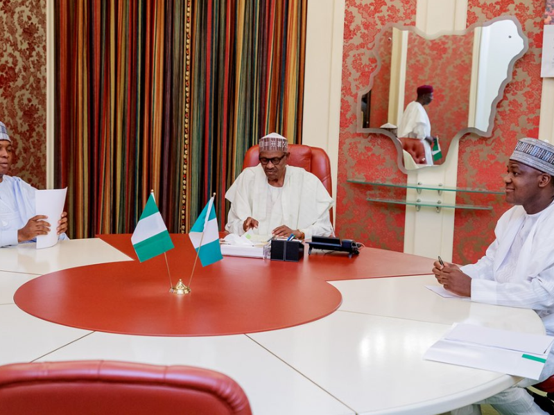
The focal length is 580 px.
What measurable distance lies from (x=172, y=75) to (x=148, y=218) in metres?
2.99

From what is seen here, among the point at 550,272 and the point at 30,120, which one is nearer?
the point at 550,272

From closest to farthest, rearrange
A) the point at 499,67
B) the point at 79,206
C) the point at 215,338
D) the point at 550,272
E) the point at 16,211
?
the point at 215,338, the point at 550,272, the point at 16,211, the point at 499,67, the point at 79,206

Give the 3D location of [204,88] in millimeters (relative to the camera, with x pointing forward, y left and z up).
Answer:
(4527, 559, 925)

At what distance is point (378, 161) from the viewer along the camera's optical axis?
4.28 metres

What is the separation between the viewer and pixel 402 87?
410 centimetres

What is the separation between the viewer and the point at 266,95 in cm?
444

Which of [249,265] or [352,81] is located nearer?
[249,265]

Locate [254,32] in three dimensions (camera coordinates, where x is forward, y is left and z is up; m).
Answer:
(4.42, 0.17, 1.33)

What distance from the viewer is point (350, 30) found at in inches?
169

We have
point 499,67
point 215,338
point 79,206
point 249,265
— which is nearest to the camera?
point 215,338

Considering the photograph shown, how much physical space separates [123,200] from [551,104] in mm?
3235

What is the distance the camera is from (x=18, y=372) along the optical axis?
738 mm

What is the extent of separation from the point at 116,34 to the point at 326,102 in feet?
5.74

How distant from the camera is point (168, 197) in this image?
467 cm

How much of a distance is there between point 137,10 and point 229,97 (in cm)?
99

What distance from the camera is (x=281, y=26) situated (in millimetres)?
4387

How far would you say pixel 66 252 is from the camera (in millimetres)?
2524

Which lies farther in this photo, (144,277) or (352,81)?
(352,81)

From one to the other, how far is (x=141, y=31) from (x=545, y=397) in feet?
12.4

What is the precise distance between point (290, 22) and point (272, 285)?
9.42 ft

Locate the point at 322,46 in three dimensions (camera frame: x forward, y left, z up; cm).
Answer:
(436, -34, 120)

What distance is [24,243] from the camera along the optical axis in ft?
8.85
